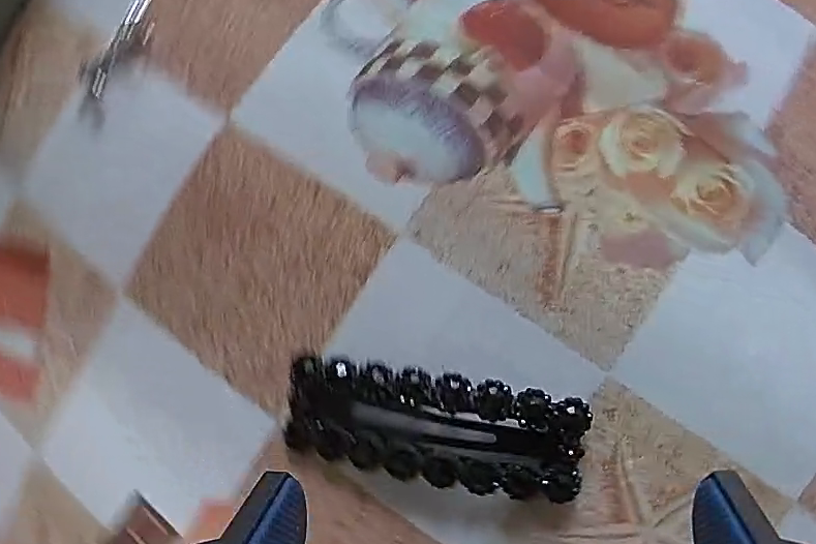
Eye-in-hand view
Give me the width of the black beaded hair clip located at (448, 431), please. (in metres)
0.028

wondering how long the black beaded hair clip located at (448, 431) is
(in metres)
0.078

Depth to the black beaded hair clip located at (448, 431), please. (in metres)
0.159

